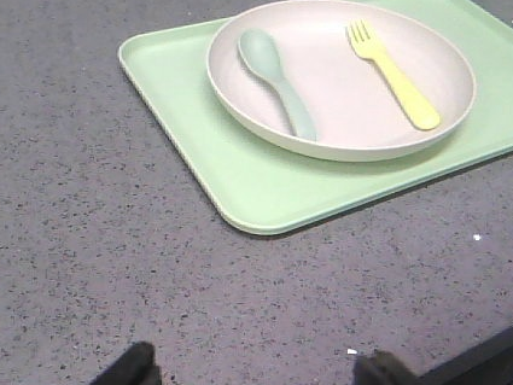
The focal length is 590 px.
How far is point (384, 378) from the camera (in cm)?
10.4
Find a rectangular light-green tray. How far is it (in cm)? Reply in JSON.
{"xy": [266, 188], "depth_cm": 42.7}
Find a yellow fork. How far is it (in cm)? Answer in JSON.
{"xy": [368, 46], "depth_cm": 55.5}
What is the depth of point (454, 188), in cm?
44.5
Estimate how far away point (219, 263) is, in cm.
38.2
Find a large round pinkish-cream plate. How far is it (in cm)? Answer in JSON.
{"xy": [362, 127], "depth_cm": 47.8}
